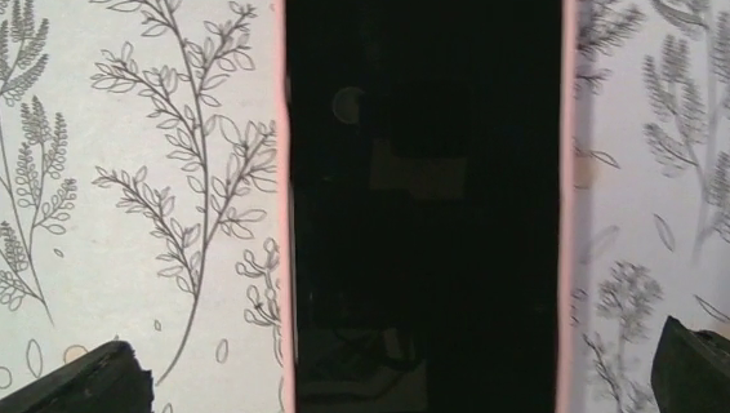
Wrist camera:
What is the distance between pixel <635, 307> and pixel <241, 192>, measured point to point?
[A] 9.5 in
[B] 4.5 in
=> B
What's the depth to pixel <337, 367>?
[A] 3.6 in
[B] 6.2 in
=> B
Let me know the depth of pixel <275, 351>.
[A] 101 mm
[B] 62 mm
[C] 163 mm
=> C
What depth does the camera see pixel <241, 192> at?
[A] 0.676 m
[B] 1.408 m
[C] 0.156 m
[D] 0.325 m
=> C
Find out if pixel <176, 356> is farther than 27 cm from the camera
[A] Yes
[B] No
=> B
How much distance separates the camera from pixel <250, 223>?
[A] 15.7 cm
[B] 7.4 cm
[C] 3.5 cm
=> A
